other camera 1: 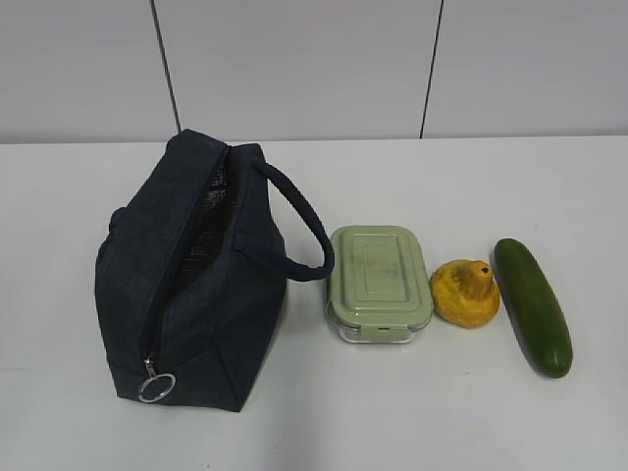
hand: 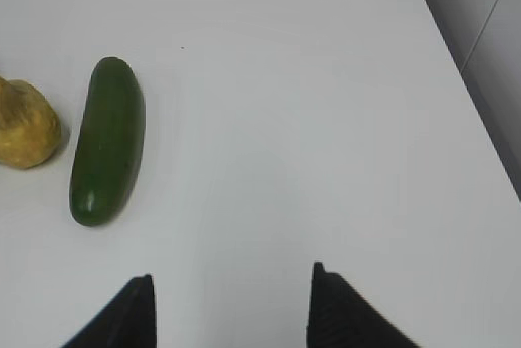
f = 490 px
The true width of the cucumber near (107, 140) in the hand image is 5.3 centimetres.
